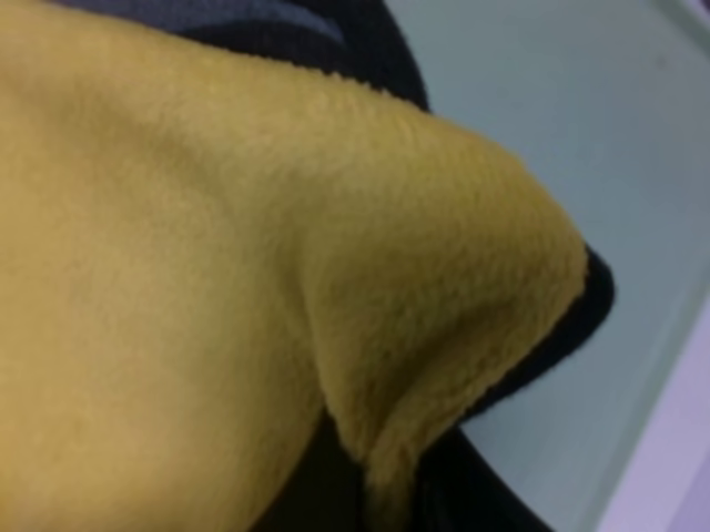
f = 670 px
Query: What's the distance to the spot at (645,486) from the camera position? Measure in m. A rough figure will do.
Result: 0.40 m.
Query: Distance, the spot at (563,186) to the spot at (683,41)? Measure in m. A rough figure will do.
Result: 0.09 m.
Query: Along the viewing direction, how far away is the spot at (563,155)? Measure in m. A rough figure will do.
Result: 0.29 m.
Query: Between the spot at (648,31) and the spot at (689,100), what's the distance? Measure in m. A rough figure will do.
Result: 0.05 m.
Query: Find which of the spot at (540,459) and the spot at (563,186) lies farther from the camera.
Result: The spot at (540,459).
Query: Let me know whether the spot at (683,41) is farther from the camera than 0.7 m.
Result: No.
